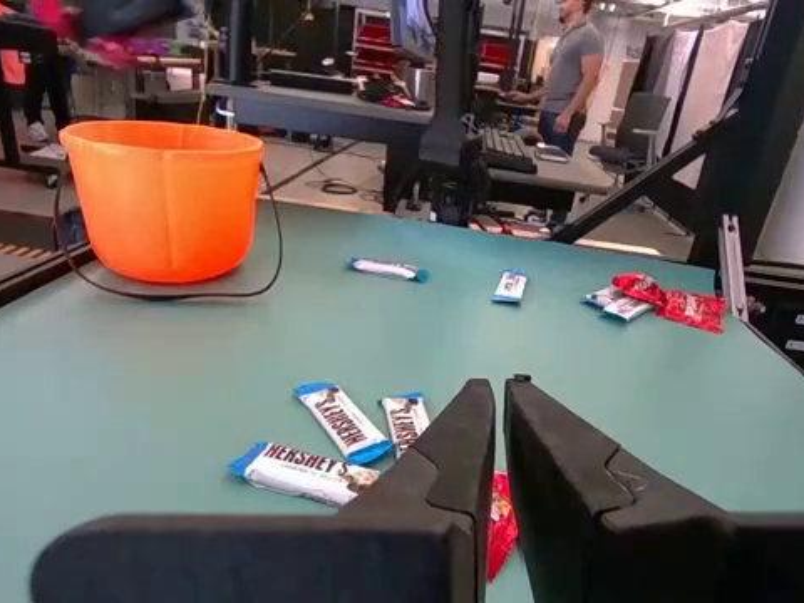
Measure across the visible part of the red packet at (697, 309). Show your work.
Actual span ~ 6.7 cm
Endpoints: (666, 302), (723, 316)
Apparent span = sqrt((723 - 666)**2 + (316 - 302)**2) = 59 px
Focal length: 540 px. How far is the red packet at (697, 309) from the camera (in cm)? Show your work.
Depth = focal length * actual span / apparent span = 540 * 6.7 / 59 = 61.3 cm
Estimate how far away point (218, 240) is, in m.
0.52
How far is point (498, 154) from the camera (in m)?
1.13
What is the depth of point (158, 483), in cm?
29.4
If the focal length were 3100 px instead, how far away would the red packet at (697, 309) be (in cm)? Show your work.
Depth = focal length * actual span / apparent span = 3100 * 6.7 / 59 = 352.0 cm
